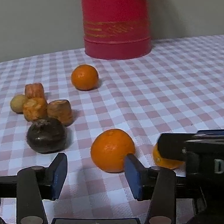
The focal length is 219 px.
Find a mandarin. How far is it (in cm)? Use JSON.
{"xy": [112, 150], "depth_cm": 17.6}
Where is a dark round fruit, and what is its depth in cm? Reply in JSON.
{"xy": [46, 135], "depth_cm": 21.0}
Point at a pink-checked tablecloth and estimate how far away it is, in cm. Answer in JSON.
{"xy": [199, 91], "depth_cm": 30.3}
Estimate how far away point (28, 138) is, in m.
0.215
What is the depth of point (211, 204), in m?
0.066
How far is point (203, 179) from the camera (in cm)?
8.7
